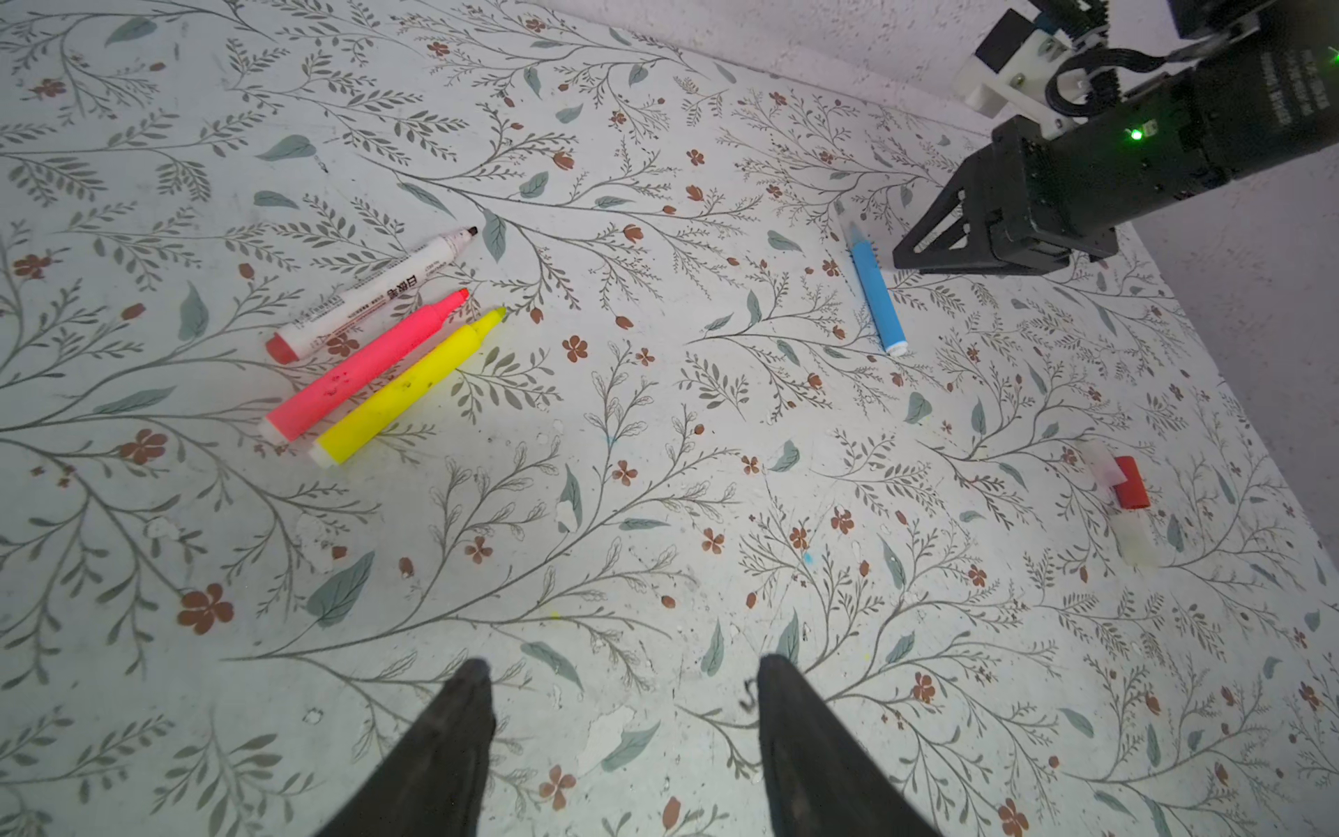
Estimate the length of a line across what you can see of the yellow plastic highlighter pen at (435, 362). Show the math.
Actual span ~ 11.9 cm
Opposite edges: (317, 461), (501, 308)
Span in the image = sqrt((501 - 317)**2 + (461 - 308)**2) = 239 px
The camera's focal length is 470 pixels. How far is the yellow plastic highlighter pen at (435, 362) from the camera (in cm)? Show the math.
Distance = focal length * actual span / span in the image = 470 * 11.9 / 239 = 23.4 cm
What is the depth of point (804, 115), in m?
0.468
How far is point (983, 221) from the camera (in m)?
0.287
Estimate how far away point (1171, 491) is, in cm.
40.6
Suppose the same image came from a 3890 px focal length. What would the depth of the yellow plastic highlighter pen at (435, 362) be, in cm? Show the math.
Distance = focal length * actual span / span in the image = 3890 * 11.9 / 239 = 193.7 cm
